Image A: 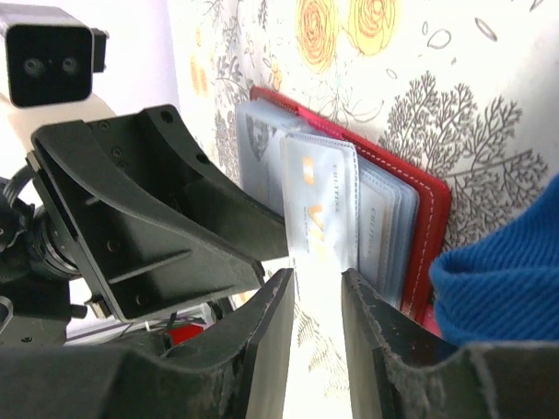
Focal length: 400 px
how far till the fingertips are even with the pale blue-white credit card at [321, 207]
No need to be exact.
0.03 metres.

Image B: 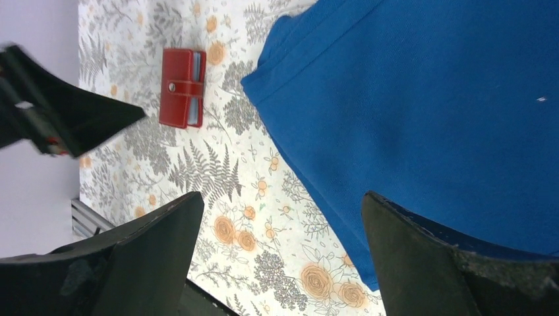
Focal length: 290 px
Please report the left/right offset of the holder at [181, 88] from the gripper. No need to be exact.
Left 0.14 metres.

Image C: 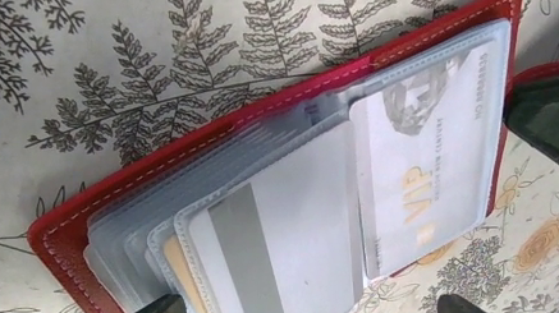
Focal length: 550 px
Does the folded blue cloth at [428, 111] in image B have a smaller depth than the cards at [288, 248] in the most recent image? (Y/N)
N.

